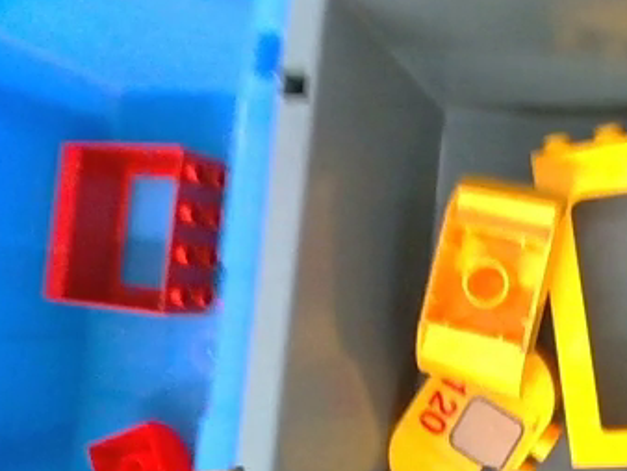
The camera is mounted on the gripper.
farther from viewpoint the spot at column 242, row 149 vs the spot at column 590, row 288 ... spot at column 590, row 288
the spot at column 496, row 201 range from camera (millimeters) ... 210
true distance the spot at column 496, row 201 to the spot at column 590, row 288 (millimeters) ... 57
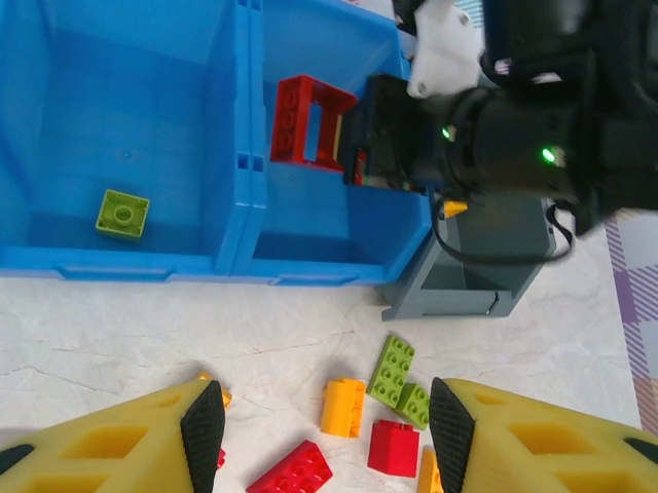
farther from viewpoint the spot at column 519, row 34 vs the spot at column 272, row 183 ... spot at column 272, row 183
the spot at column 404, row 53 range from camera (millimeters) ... 365
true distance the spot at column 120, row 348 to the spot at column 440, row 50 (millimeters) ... 305
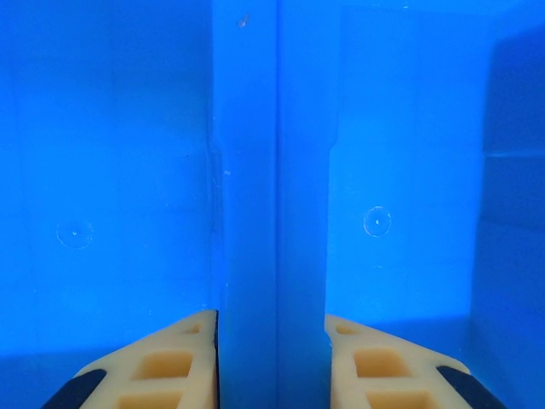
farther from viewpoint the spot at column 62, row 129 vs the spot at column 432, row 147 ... spot at column 432, row 147
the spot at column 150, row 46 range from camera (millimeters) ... 151
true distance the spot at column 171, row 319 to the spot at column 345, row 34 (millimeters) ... 168
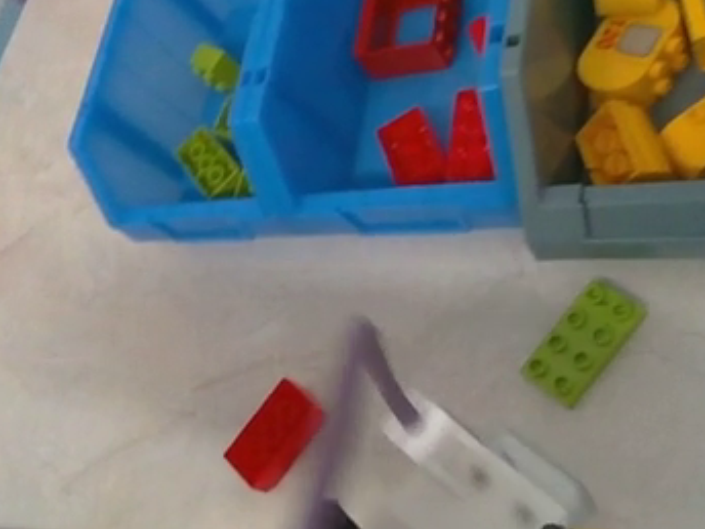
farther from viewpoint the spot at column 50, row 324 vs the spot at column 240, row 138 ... spot at column 50, row 324
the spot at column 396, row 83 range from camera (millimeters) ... 567
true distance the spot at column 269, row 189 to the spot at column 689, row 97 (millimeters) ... 239
